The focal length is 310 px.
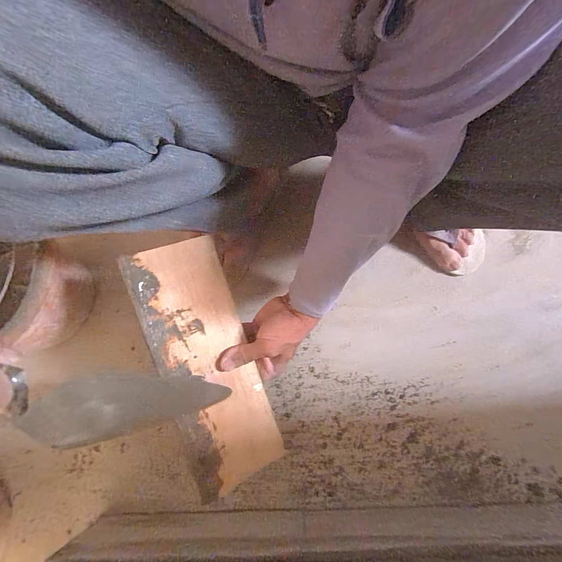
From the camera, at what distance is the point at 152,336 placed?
0.321 meters

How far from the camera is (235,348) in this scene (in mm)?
346

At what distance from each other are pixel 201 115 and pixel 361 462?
0.453m

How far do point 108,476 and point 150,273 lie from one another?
311 millimetres

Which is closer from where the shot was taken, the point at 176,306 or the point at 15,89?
the point at 15,89

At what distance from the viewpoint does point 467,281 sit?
48.0cm

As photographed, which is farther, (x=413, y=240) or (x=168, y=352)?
(x=413, y=240)

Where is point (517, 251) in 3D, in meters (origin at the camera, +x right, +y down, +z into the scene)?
(0.381, -0.046, 0.489)

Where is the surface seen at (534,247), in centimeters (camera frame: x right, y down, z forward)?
(41.0, -5.4, 49.0)

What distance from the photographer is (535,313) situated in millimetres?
472

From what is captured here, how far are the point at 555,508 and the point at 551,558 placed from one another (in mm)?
58

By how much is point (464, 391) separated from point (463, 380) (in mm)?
15

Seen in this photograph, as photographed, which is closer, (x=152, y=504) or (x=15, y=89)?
(x=15, y=89)

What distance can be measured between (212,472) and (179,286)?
0.206 m

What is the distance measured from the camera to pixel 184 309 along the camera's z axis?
33.8 centimetres

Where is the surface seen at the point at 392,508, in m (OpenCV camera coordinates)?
(0.149, 0.305, 0.402)

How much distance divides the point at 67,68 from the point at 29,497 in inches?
20.89

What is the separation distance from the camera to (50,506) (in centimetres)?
40.9

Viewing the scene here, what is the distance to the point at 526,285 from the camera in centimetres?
48.0

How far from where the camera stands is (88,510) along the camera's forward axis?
1.347ft

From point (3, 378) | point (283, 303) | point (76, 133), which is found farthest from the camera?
point (283, 303)

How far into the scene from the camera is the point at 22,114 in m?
0.130

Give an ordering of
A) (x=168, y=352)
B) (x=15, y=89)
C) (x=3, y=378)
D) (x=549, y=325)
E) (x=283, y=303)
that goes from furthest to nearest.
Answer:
(x=549, y=325)
(x=283, y=303)
(x=168, y=352)
(x=3, y=378)
(x=15, y=89)
